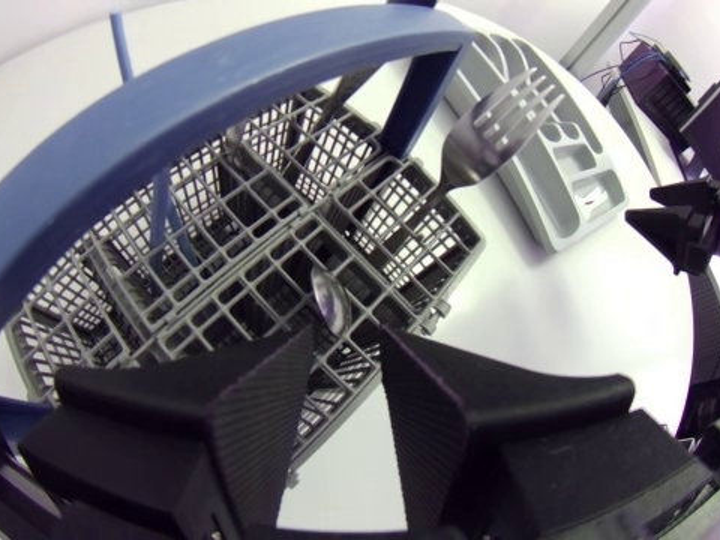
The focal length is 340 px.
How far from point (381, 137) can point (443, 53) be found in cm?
6.7

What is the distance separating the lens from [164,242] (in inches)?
4.93

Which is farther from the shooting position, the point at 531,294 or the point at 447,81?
the point at 531,294

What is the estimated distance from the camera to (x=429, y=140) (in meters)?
0.363

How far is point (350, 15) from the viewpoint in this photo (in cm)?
6.5

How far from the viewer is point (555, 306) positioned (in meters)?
0.334

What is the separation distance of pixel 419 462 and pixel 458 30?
12.5 cm

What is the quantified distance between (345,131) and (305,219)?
0.071 metres

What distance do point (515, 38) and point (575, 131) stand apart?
0.703 ft

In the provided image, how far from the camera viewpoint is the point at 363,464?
0.750ft

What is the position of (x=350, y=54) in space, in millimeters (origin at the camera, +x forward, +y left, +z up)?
(61, 2, 45)

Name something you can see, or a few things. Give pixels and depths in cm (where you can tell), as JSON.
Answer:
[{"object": "spoon", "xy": [326, 300], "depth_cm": 13.5}, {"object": "cutlery basket", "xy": [231, 257]}]

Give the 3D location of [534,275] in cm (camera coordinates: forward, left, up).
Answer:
(33.9, -19.2, -0.8)

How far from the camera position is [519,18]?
703mm

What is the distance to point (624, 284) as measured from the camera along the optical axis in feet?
1.297

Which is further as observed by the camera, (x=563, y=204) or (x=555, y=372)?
(x=563, y=204)

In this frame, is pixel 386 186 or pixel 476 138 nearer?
pixel 476 138

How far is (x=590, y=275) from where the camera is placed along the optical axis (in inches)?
14.64
